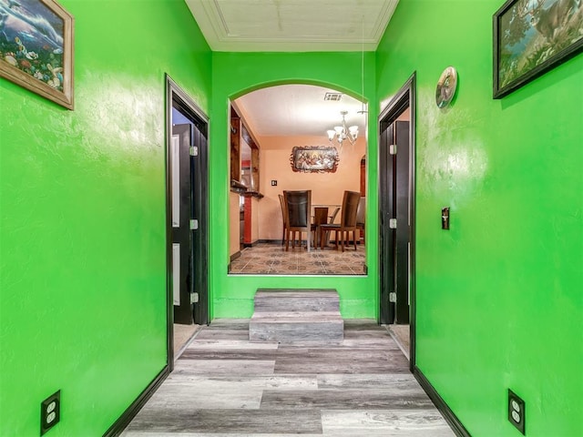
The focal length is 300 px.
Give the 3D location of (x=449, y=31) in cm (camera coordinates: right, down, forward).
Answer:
(78, -92, 150)

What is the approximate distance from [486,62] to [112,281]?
1874mm

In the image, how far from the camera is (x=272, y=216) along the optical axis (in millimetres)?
7047

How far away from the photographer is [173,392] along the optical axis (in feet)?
5.87

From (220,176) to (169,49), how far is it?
1249mm

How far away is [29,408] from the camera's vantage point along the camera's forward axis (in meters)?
0.99

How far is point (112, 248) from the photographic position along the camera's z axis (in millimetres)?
1419

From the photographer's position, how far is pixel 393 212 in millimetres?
2826

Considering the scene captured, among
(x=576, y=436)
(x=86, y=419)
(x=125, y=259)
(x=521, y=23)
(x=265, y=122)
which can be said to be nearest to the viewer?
(x=576, y=436)

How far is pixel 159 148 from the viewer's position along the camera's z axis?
1883 millimetres

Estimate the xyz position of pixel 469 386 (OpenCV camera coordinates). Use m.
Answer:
(0.79, 0.75, 1.36)

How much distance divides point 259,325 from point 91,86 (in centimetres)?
200

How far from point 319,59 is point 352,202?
2490 mm

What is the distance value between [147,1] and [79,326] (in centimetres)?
170

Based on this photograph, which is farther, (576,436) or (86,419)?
(86,419)

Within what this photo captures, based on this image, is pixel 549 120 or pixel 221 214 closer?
pixel 549 120

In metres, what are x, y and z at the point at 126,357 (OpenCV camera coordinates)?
(-0.83, 0.70, 1.53)

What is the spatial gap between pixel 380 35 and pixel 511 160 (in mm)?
2121

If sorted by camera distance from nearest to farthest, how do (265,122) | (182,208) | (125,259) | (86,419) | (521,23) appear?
(521,23)
(86,419)
(125,259)
(182,208)
(265,122)

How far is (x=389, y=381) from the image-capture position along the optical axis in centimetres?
190

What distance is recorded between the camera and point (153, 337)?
1.81 meters

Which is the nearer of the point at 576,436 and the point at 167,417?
the point at 576,436

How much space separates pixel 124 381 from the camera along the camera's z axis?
1.51 meters
